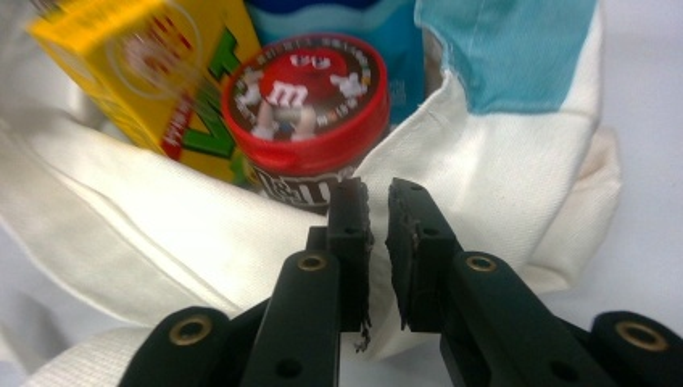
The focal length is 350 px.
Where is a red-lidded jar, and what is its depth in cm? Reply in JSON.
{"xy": [306, 92], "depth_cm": 12.9}
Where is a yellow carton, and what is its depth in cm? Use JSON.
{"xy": [150, 52], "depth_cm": 12.4}
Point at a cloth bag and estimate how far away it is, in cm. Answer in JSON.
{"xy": [157, 241], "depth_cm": 14.4}
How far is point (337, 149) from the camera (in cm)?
12.4
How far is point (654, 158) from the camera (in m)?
0.181
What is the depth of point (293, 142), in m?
0.120
